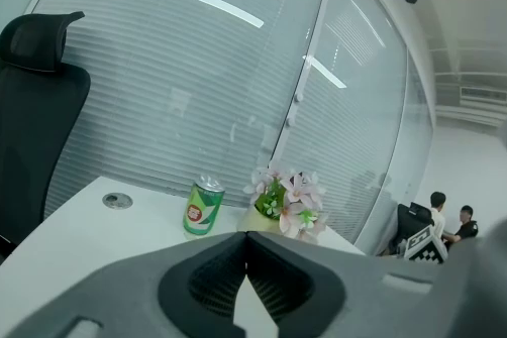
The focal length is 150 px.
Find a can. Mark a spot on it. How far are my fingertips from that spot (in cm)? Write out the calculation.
Where the fingertips would meet: pixel (258, 230), depth ≈ 11.0 cm
Can: pixel (203, 204), depth ≈ 26.8 cm
Ahead = object depth - fingertip depth = 26.8 - 11.0 = 15.8 cm
Right of the fingertips ≈ -9.0 cm
Down from the fingertips ≈ 2.7 cm
Distance = √(ahead² + right² + down²) = √(15.8² + (-9.0)² + 2.7²) = 18.4 cm
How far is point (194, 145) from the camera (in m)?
0.45
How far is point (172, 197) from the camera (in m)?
0.39
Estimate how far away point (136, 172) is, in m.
0.40
